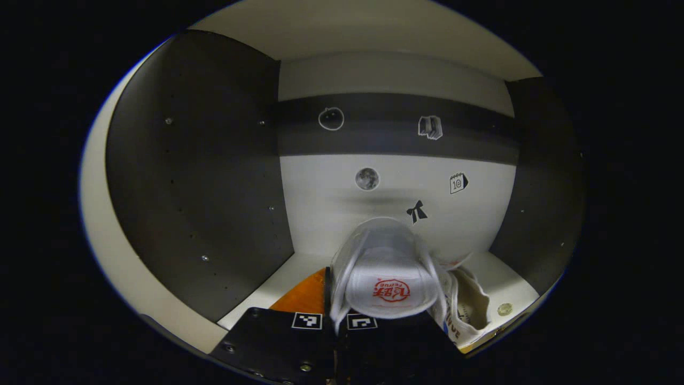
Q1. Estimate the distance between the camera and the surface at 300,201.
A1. 305 millimetres

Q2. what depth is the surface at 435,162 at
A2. 249 millimetres

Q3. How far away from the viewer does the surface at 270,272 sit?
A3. 253 millimetres

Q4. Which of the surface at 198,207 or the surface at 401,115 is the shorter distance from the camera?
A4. the surface at 198,207

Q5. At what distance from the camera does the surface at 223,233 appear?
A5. 158 millimetres

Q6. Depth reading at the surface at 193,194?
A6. 116 millimetres

